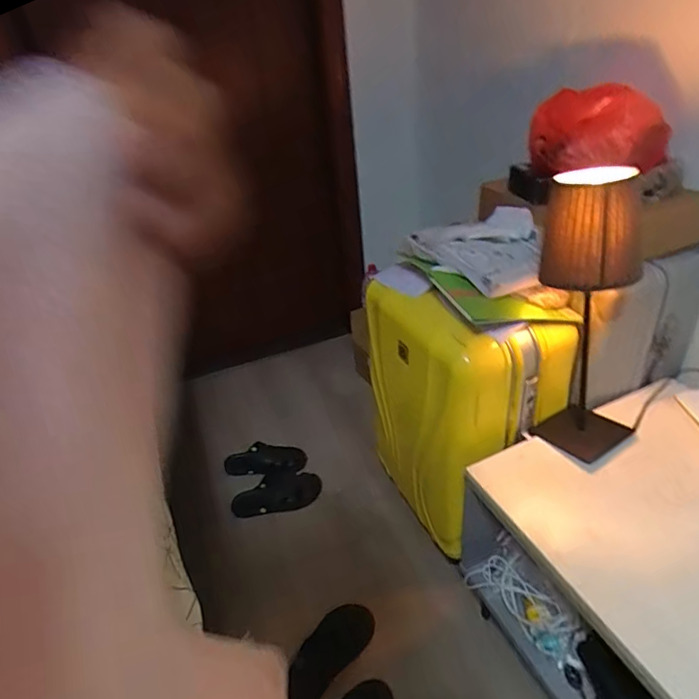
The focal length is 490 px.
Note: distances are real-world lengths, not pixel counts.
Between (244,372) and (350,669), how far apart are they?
42.36 inches

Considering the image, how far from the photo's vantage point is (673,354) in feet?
3.15

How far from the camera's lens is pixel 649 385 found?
3.199 ft

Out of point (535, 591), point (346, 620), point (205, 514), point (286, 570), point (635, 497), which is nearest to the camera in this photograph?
point (635, 497)

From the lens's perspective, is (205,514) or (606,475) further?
(205,514)

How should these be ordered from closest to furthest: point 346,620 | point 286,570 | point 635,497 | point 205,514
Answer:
1. point 635,497
2. point 346,620
3. point 286,570
4. point 205,514

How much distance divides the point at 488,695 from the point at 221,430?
0.99m

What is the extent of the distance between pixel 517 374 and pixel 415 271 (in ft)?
1.00

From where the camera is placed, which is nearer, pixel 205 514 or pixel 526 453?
pixel 526 453

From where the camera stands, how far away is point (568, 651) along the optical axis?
2.655ft

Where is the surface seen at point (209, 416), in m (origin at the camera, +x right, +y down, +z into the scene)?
(-0.448, 0.214, 1.561)

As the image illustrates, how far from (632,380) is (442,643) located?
0.64 m

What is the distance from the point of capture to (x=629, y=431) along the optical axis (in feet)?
2.88

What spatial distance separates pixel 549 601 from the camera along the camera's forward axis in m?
0.87

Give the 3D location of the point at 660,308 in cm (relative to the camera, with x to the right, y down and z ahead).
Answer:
(55.0, -7.2, 87.0)

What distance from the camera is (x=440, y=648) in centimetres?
96.3

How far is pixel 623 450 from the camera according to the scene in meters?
0.85

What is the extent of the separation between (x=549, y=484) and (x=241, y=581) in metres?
0.80

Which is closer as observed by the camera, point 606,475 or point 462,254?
point 606,475

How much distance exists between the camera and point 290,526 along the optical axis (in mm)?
1332

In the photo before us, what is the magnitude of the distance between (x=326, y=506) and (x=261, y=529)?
0.612 ft

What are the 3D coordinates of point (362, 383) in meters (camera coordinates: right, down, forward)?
(0.041, 0.110, 1.570)

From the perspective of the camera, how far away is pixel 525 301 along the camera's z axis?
0.86m
